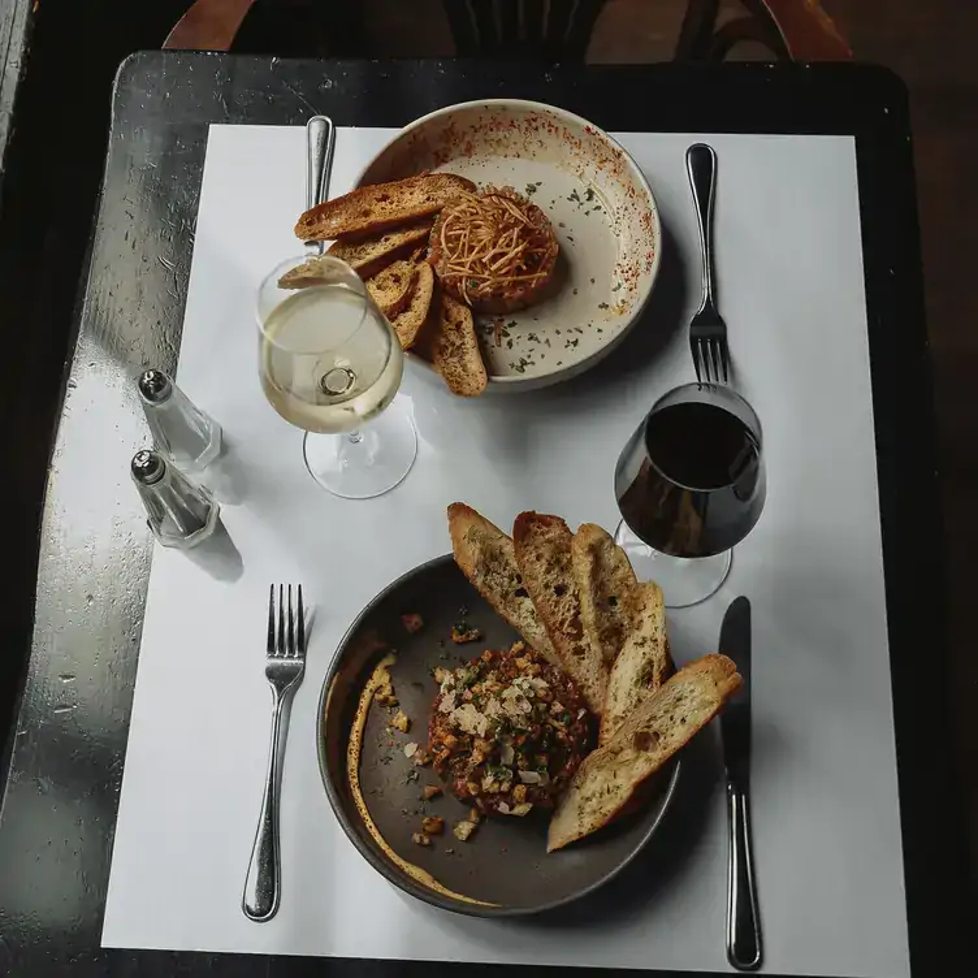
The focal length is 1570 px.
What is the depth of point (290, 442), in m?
1.028
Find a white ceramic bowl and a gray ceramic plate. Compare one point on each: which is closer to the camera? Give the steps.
White ceramic bowl: pixel (576, 213), depth ≈ 107.0 cm
Gray ceramic plate: pixel (399, 782), depth ≈ 93.3 cm
Comparison: 93.3 < 107.0
Answer: gray ceramic plate
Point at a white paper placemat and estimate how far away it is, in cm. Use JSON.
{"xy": [506, 477], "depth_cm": 100.9}
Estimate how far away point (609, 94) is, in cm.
112.2
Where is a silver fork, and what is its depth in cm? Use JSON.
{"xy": [282, 693], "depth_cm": 95.5}
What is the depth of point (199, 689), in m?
0.961
